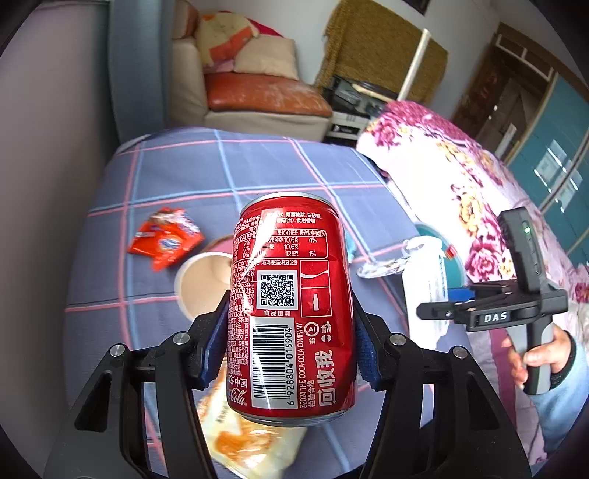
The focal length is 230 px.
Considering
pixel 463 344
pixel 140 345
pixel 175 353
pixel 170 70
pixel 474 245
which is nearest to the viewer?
pixel 175 353

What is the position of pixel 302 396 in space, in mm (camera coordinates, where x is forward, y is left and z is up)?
(64, -5, -54)

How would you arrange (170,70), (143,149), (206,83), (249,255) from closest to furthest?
(249,255) < (143,149) < (170,70) < (206,83)

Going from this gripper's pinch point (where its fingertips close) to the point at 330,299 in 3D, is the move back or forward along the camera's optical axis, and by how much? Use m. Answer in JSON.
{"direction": "back", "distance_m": 0.050}

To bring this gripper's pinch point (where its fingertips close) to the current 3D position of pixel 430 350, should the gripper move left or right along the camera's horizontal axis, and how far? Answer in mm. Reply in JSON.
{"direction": "right", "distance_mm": 57}

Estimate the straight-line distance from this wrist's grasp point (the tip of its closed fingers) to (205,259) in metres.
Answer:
0.082

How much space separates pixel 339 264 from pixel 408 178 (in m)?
0.698

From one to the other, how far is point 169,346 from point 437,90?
9.784 ft

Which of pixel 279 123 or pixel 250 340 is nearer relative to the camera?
pixel 250 340

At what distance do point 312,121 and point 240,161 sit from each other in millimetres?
805

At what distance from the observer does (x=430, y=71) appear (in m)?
1.277

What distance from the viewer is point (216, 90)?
32.61 inches

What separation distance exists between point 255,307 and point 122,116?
74.1cm

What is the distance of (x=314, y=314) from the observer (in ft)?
0.253

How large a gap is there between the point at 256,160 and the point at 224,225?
0.559 ft

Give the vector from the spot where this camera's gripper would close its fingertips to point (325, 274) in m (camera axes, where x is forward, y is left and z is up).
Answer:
(-0.046, -0.015, 0.022)

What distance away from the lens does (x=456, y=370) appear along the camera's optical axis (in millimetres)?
51

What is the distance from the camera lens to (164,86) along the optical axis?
579 mm

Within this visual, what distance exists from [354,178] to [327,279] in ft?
1.364

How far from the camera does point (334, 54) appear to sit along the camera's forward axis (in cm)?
112.7

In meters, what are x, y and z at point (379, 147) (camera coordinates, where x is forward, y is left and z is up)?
(0.734, -0.338, 0.341)

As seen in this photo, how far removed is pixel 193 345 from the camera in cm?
7.1

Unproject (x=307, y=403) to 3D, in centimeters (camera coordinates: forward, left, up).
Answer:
(6.3, -0.7, -5.6)

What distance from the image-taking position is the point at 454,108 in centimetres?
198.7

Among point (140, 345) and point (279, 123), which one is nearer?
point (140, 345)

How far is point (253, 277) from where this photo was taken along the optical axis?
0.272 ft

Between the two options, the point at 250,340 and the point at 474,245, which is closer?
the point at 250,340
